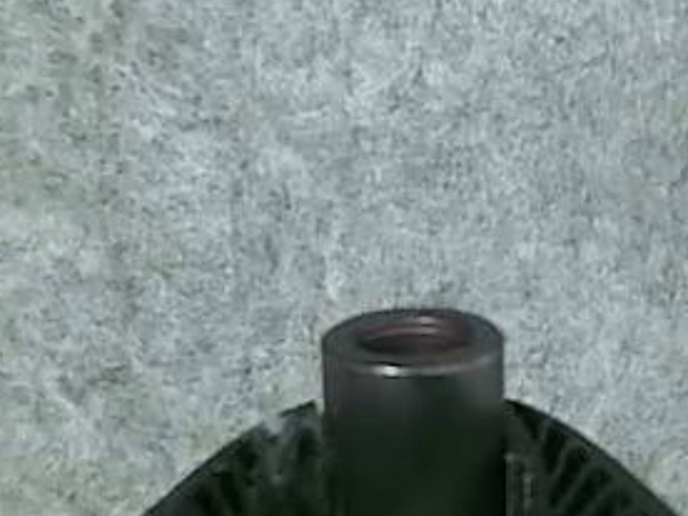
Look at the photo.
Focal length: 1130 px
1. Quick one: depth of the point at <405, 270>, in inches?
It's roughly 8.3 inches from the lens.
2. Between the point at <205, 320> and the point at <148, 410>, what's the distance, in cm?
About 2.0 centimeters.
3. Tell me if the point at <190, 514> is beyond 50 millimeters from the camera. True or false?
true
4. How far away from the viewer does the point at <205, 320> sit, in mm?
Its depth is about 210 millimeters.
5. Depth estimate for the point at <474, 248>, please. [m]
About 0.210 meters.
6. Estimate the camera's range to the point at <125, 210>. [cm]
It's 20.6 centimeters away.
